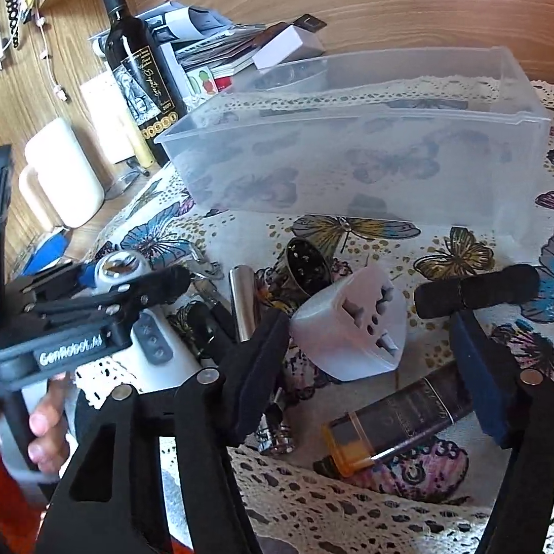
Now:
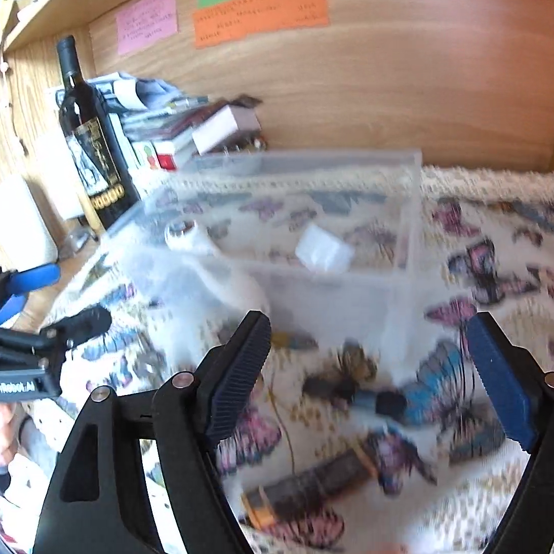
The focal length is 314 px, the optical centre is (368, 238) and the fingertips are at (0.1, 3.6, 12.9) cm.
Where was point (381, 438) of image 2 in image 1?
[509, 332]
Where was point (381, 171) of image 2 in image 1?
[460, 81]
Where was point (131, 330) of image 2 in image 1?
[183, 242]
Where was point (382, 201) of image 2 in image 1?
[465, 106]
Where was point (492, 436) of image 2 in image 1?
out of view
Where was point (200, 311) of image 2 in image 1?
[269, 210]
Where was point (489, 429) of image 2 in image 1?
out of view
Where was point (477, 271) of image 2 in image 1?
out of view
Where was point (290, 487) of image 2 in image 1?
[393, 411]
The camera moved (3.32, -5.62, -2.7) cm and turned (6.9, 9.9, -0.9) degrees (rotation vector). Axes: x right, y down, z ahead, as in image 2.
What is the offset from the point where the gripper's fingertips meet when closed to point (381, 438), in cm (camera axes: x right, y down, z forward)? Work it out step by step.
Match in image 1: (509, 332)
Lens distortion: too large to triangulate
Depth by eye ≈ 15.5 cm
Right of the camera ≈ 0.7 cm
Down from the camera ≈ 11.6 cm
Offset = (right, down, depth) − fingertips = (0.7, 11.6, 15.5) − (0.1, 3.6, 12.9) = (0.6, 8.0, 2.6) cm
Would closing now pinch that exact spot? no
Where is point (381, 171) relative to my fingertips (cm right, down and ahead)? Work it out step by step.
Match in image 1: (460, 81)
Lens distortion: too large to triangulate
Depth by eye ≈ 37.0 cm
Right of the camera = (x − centre x) × depth ÷ focal length = (381 − 368) × 37.0 ÷ 314 = 1.5 cm
Down from the camera = (y − centre y) × depth ÷ focal length = (171 − 238) × 37.0 ÷ 314 = -7.9 cm
Offset = (right, down, depth) − fingertips = (1.5, -7.9, 37.0) − (0.1, 3.6, 12.9) = (1.4, -11.5, 24.1) cm
Would closing now pinch that exact spot? no
